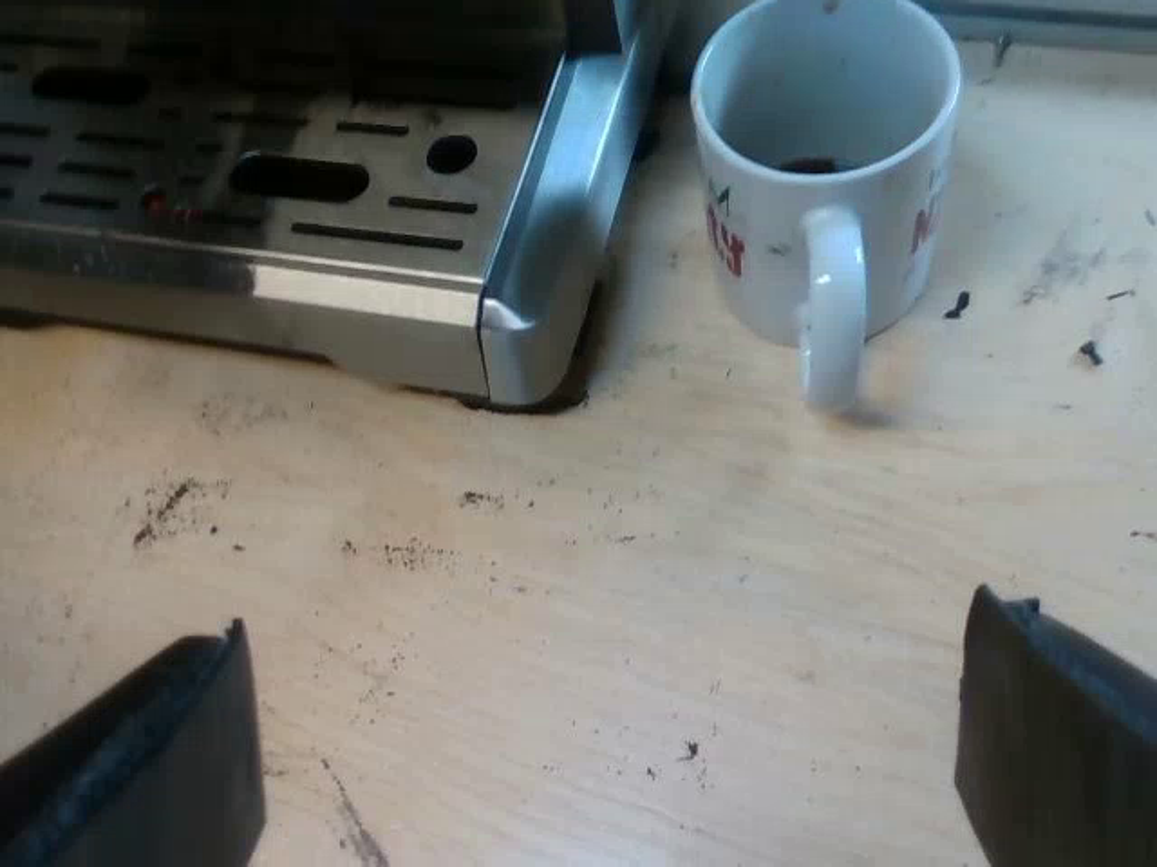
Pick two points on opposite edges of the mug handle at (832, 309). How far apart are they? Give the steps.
Physical span ≈ 7.1 cm
Edges: (832, 205), (832, 414)
Span in pixels = 414 − 205 = 209 px
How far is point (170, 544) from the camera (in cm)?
42.2
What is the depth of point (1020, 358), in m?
0.402
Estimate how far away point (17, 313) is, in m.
0.490
